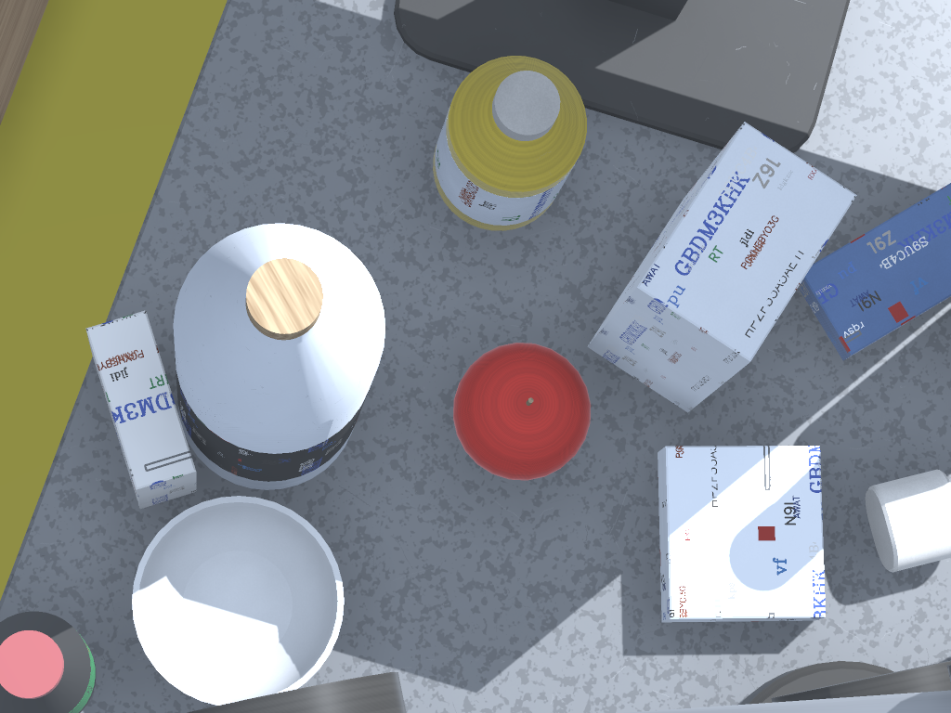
Report the depth value at point (674, 696).
a) 1.49 metres
b) 0.76 metres
c) 2.92 metres
d) 0.39 metres
a) 1.49 metres
Looking at this photo, what's the depth of the box @ (723, 269)?
a) 0.70 metres
b) 2.57 metres
c) 1.34 metres
d) 0.36 metres
c) 1.34 metres
Roughly how far is the bottle @ (275, 353) from the bowl @ (238, 600) in the actual scene?
a) 0.29 metres
b) 0.56 metres
c) 1.07 metres
a) 0.29 metres
Find the distance between point (809, 9) and the box @ (723, 269).
a) 0.09 metres
b) 0.06 metres
c) 0.25 metres
d) 0.15 metres
c) 0.25 metres
What depth would a depth sensor at the camera report for point (514, 19)?
a) 0.71 metres
b) 1.52 metres
b) 1.52 metres
What's the camera's distance to the bottle @ (275, 353)?
a) 2.57 metres
b) 1.21 metres
b) 1.21 metres
Give the depth of the bowl @ (238, 600) relative to the camera.
a) 6.40 metres
b) 13.34 metres
c) 1.47 metres
d) 3.07 metres
c) 1.47 metres
